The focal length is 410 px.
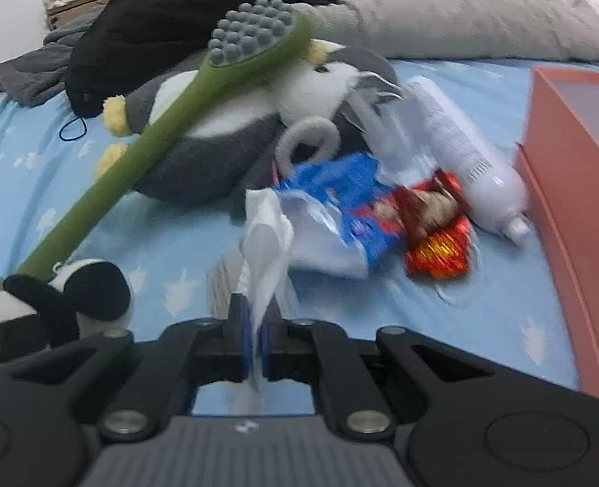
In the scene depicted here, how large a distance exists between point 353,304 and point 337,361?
0.23m

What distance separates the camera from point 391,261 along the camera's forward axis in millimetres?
334

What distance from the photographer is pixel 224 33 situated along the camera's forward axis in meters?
0.36

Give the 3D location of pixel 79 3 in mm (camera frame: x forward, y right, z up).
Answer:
(1399, -947, 1047)

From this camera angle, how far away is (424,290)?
31.1 cm

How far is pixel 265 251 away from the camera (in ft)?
0.40

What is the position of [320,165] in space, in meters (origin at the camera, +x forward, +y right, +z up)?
(0.323, 0.017, 0.061)

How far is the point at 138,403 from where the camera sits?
0.06 meters

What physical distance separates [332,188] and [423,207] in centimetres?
7.6

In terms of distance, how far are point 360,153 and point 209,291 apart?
18.1cm

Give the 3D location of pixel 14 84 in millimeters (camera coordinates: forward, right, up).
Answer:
(711, -631, 345)

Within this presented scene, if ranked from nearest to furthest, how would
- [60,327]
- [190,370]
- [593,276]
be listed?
1. [190,370]
2. [60,327]
3. [593,276]

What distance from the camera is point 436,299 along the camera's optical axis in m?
0.30

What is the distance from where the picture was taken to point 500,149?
1.373ft

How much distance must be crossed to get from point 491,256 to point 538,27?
0.44 metres

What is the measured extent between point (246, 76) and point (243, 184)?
101mm

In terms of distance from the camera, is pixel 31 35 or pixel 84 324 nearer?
pixel 84 324

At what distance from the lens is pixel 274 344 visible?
99mm

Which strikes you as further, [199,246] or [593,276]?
[199,246]

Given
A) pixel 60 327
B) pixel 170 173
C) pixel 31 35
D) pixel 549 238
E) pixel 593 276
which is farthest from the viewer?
pixel 31 35

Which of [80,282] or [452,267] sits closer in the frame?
[80,282]

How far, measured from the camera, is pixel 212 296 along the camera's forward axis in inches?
12.61

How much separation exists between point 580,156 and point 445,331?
164 millimetres
